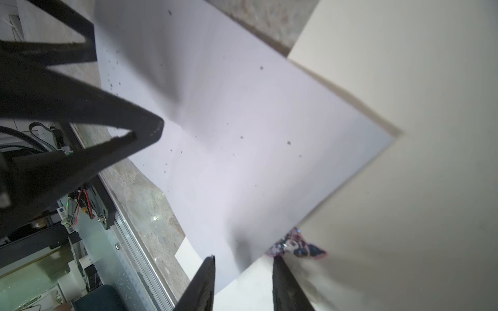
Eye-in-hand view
Is `depth(the envelope near x=418, y=162) - depth(the letter near x=256, y=135)` negative or positive?
Answer: negative
Is it false or true that the envelope near x=418, y=162 lies on the side of the letter near x=256, y=135 opposite the left?
Answer: true
The arm must reach the envelope near x=418, y=162, starting from the letter near x=256, y=135; which direction across the image is that, left or right?
Answer: right
